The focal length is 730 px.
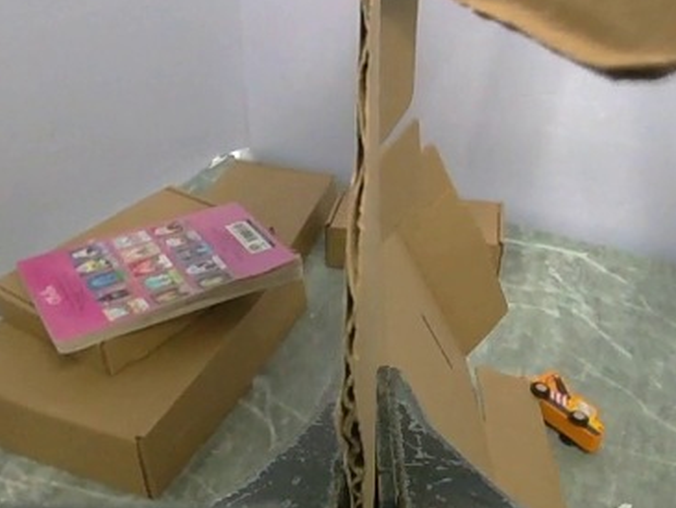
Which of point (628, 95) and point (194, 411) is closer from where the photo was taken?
point (194, 411)

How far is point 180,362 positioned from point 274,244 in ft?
0.43

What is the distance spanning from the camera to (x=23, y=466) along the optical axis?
0.55 meters

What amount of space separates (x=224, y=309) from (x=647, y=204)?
1.690ft

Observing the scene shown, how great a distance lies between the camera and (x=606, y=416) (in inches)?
23.20

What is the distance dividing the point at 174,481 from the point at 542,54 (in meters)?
0.58

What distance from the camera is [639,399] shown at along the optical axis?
1.990ft

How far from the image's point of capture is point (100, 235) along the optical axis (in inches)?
25.52

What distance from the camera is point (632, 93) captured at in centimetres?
77.5

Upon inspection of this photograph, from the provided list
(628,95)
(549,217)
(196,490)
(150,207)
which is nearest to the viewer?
(196,490)

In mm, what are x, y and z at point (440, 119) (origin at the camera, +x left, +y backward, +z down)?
(-127, -890, -164)

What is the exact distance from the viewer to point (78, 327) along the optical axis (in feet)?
1.73

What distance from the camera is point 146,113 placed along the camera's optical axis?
33.72 inches

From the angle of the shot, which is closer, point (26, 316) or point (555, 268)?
point (26, 316)

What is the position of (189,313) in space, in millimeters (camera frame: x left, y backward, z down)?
(120, -592, 49)

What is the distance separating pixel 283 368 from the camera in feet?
2.11

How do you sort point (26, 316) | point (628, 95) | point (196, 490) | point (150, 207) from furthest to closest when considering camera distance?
point (628, 95) → point (150, 207) → point (26, 316) → point (196, 490)

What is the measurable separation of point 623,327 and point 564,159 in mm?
241

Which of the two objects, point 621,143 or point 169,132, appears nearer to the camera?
point 621,143

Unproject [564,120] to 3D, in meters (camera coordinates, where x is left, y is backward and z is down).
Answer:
(-0.260, -0.824, -0.152)

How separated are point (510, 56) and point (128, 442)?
1.914ft

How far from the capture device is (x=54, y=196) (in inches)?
30.28

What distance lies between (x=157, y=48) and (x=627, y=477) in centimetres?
66.2
